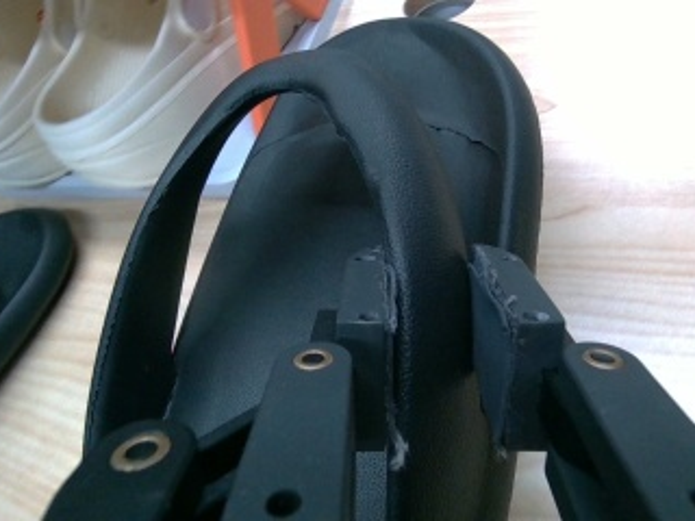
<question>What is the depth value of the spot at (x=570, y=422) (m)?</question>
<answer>0.063 m.</answer>
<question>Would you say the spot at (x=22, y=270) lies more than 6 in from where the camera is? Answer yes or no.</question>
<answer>Yes.</answer>
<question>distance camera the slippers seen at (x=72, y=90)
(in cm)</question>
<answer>28.7 cm.</answer>
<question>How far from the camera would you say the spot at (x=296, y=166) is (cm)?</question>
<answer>19.0 cm.</answer>
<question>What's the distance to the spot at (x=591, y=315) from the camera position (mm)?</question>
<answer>173 mm.</answer>
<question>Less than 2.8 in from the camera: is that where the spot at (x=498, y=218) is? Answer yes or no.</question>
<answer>No.</answer>
